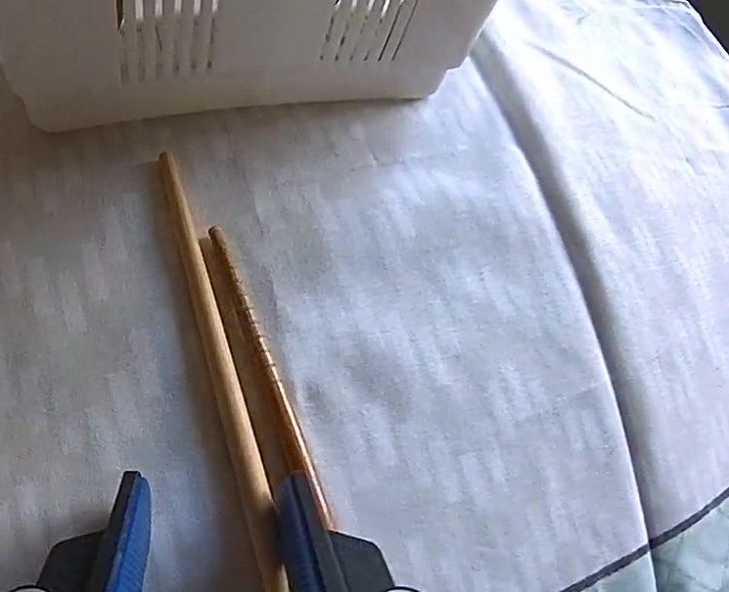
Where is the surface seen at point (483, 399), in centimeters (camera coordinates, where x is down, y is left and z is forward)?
(2.6, -3.2, 15.5)

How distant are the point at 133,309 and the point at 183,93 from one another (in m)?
0.063

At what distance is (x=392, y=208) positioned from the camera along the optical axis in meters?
0.170

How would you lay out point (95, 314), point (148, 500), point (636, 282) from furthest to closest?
point (636, 282) > point (95, 314) > point (148, 500)

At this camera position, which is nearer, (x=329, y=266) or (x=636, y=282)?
(x=329, y=266)

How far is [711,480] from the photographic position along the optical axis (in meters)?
0.171

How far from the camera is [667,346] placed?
7.27 inches

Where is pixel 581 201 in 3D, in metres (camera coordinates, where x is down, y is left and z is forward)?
(-0.033, -0.076, 0.198)

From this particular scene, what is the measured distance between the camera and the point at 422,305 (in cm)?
16.1

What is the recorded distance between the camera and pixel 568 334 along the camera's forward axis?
17.3 cm

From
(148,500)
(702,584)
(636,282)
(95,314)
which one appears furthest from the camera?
(636,282)

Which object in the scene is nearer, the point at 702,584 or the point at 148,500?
the point at 148,500

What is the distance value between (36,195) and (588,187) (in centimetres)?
17.7

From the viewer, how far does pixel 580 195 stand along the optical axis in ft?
0.653

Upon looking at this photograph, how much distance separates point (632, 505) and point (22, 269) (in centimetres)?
18.0

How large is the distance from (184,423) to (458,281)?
0.276 feet

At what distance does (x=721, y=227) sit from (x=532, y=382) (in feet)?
0.446

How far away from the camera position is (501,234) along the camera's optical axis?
0.589 ft

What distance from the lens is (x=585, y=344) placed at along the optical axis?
0.173 metres

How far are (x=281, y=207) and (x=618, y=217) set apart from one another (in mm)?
121

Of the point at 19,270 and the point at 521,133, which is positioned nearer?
the point at 19,270

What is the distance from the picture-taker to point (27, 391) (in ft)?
0.397

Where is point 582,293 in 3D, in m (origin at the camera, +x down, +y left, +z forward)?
(-0.002, -0.069, 0.181)
